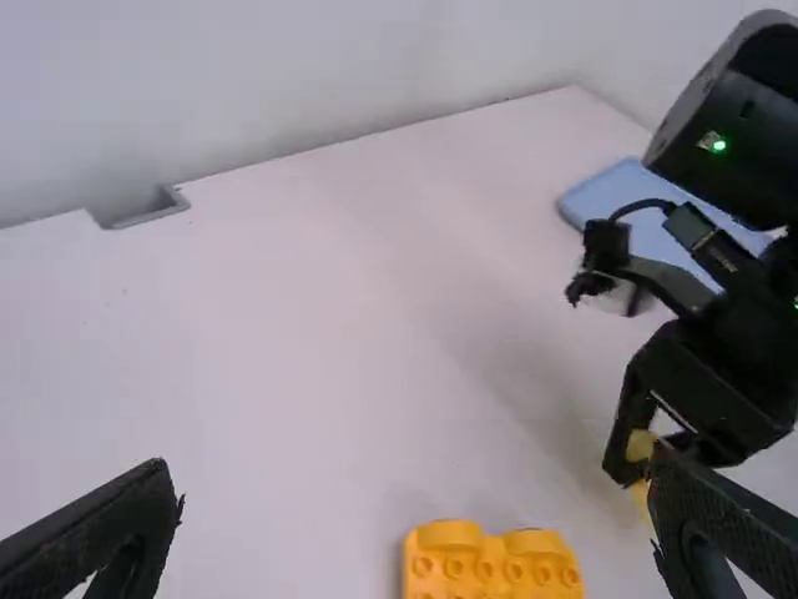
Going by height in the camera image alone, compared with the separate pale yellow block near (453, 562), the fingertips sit higher.
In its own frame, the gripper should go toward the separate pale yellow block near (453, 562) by 2.1 cm right and 14.5 cm down.
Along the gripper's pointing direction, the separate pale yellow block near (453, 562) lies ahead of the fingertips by 8.7 cm.
